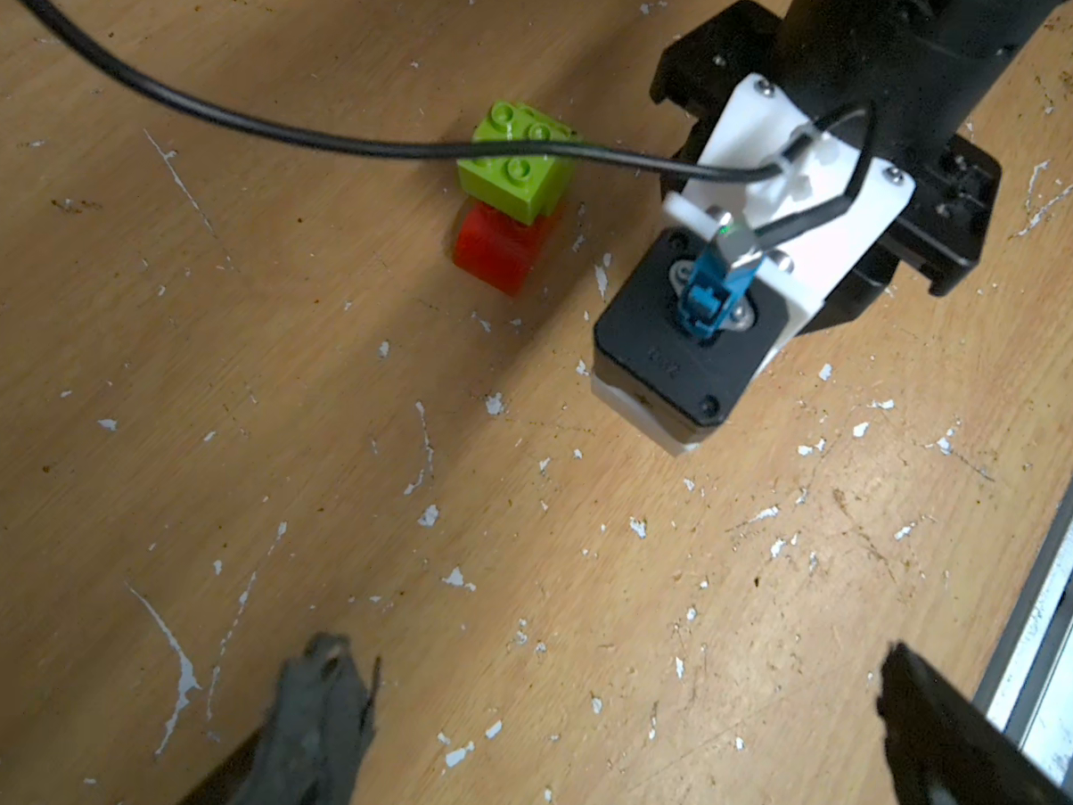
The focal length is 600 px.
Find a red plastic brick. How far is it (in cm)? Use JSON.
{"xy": [498, 245], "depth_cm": 25.8}
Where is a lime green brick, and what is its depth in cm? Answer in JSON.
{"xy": [522, 183], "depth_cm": 22.4}
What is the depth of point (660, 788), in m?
0.23
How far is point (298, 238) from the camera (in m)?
0.27
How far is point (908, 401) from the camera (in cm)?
28.8
